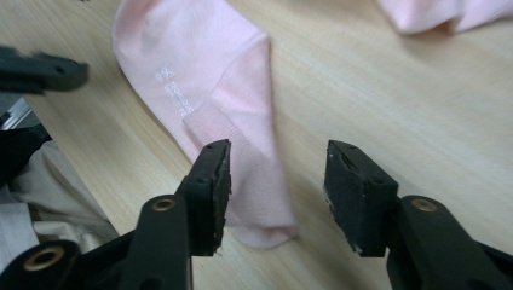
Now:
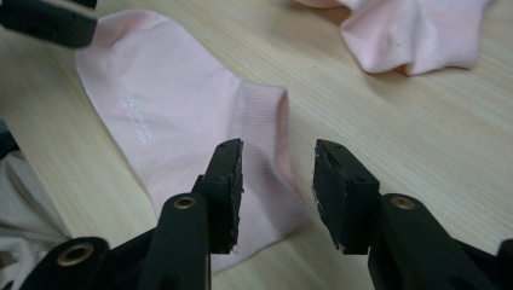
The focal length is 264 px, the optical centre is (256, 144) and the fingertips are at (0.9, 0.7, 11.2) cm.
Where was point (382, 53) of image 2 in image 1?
[421, 10]
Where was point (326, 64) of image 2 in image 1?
[355, 28]
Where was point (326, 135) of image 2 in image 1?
[358, 107]
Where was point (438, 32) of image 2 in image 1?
out of view
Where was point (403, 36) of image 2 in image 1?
out of view
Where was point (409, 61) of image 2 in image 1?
[454, 15]
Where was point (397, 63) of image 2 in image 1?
[439, 20]
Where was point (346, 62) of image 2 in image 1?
[378, 24]
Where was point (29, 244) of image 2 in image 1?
[73, 228]
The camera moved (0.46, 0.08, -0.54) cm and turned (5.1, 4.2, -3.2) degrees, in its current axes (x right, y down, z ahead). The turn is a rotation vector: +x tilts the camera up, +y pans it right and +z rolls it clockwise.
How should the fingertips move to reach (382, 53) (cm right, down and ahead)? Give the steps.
Match in image 1: (421, 10)
Lens distortion: small
With the camera's turn undone = (421, 10) rotated by (-5.1, -4.2, 3.2) degrees = (396, 51)
Disparity in x = 396 - 382 = 14 px
Pixels from centre = 396 - 256 = 140 px
Depth = (focal length * move right - pixels from centre * move ahead) / disparity = (264 * 0.46 - 140 * (-0.54)) / 14 = (121.44 - (-75.6)) / 14 = 197.04 / 14 = 14.1 cm
Right of the camera = (x - centre x) * depth / focal length = (382 - 256) * 14.1 / 264 = 6.7 cm
Down from the camera = (y - centre y) * depth / focal length = (53 - 144) * 14.1 / 264 = -4.9 cm
Offset = (right, down, depth) - fingertips = (6.7, -4.9, 14.1) - (0.9, 0.7, 11.2) = (5.8, -5.6, 2.9) cm
Would closing now pinch that exact spot? no
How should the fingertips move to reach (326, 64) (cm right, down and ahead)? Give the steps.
Match in image 1: (355, 28)
Lens distortion: small
With the camera's turn undone = (355, 28) rotated by (-5.1, -4.2, 3.2) degrees = (336, 62)
Disparity in x = 336 - 326 = 10 px
Pixels from centre = 336 - 256 = 80 px
Depth = (focal length * move right - pixels from centre * move ahead) / disparity = (264 * 0.46 - 80 * (-0.54)) / 10 = (121.44 - (-43.2)) / 10 = 164.64 / 10 = 16.5 cm
Right of the camera = (x - centre x) * depth / focal length = (326 - 256) * 16.5 / 264 = 4.4 cm
Down from the camera = (y - centre y) * depth / focal length = (64 - 144) * 16.5 / 264 = -5.0 cm
Offset = (right, down, depth) - fingertips = (4.4, -5.0, 16.5) - (0.9, 0.7, 11.2) = (3.5, -5.7, 5.3) cm
Would closing now pinch that exact spot? no
